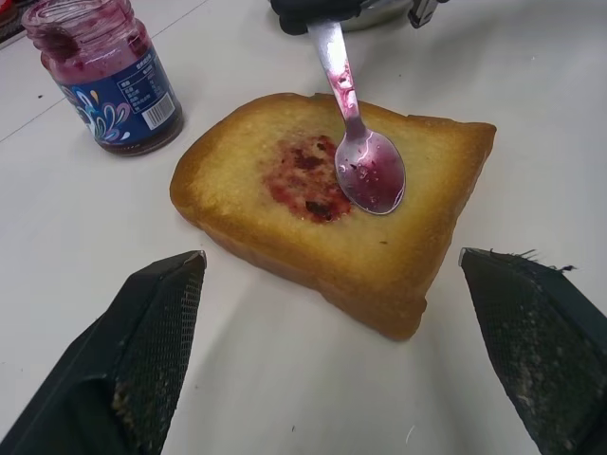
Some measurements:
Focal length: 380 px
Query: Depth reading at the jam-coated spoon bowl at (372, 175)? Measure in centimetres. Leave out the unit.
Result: 15.7
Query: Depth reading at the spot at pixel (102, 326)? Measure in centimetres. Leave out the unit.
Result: 6.3
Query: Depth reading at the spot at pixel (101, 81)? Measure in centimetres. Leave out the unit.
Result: 19.0
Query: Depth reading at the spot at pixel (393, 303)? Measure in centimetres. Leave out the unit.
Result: 12.6
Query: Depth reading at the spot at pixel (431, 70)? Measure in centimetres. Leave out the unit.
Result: 24.1
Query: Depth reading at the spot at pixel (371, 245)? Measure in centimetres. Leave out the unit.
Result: 14.2
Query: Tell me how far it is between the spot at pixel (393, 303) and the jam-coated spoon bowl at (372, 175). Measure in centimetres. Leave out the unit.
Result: 5.6
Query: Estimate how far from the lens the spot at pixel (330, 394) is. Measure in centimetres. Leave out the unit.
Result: 12.8
